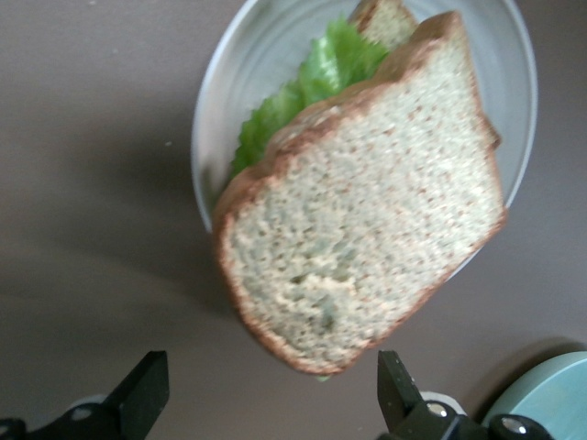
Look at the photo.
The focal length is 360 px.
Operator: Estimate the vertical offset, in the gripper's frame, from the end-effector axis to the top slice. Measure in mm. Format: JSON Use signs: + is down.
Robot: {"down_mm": -69}
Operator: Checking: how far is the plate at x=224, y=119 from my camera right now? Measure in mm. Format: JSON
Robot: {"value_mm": 168}
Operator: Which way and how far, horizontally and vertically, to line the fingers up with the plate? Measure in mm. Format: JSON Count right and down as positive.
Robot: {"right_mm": -24, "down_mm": -111}
